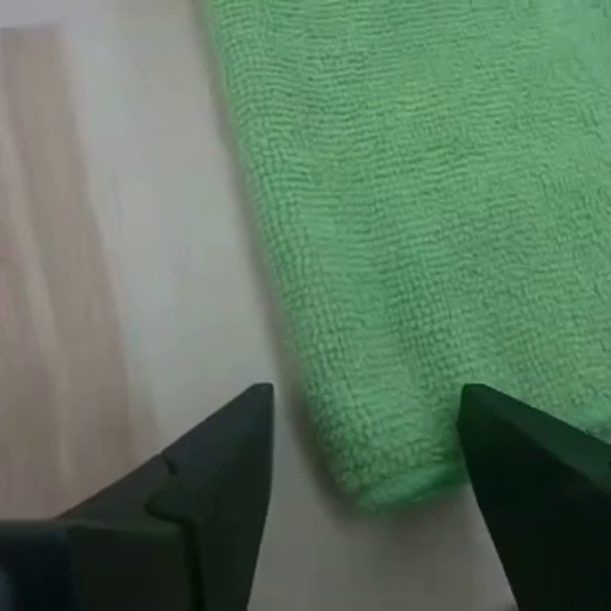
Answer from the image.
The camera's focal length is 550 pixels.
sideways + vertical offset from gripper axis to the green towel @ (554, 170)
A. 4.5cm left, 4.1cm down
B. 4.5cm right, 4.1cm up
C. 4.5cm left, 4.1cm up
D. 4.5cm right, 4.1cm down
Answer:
B. 4.5cm right, 4.1cm up
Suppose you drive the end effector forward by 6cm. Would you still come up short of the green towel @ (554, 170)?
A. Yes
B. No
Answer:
B. No
